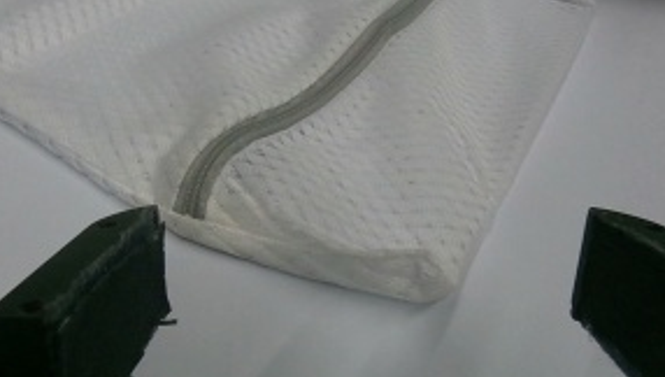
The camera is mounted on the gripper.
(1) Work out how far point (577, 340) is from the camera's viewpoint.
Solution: 0.157 meters
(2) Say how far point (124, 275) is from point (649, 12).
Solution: 0.356 meters
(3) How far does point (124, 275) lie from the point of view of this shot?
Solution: 0.080 meters
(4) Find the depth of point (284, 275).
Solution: 0.158 meters
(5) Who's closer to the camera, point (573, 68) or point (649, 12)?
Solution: point (573, 68)
